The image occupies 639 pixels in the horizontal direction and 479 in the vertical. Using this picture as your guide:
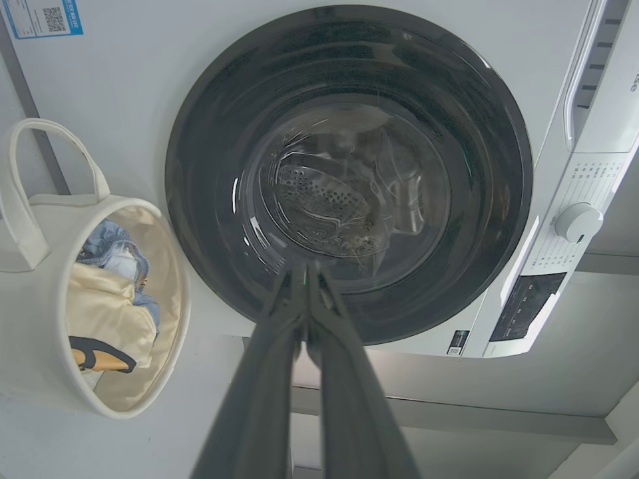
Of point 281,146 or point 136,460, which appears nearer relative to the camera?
point 281,146

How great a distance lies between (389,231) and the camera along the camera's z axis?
1.672ft

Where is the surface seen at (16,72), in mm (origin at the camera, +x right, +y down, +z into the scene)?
(-420, -231, 417)

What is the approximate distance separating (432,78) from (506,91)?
0.079 meters

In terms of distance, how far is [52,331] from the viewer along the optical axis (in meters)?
0.309

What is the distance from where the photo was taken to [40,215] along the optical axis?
34.5 centimetres

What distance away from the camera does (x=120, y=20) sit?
1.205 ft

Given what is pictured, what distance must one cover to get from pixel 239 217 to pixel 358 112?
229 mm

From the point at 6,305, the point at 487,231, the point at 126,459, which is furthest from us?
the point at 126,459

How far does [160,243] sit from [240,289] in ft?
0.514

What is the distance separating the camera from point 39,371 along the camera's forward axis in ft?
1.109

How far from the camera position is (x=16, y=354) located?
0.327 m

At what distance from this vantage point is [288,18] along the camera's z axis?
329 millimetres

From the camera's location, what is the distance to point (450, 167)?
41.9 cm

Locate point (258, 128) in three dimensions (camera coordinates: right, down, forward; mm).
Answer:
(-80, -145, 423)

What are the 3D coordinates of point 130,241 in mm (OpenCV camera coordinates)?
(-278, 3, 472)

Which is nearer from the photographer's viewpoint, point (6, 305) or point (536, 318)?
point (6, 305)

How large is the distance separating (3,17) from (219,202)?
36.1 cm

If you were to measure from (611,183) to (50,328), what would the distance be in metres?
0.672

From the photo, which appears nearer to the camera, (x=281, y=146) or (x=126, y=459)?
(x=281, y=146)

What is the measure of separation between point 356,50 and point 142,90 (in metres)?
0.278

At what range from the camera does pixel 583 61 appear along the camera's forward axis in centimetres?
34.3

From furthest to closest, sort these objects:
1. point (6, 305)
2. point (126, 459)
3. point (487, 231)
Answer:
point (126, 459) > point (487, 231) > point (6, 305)
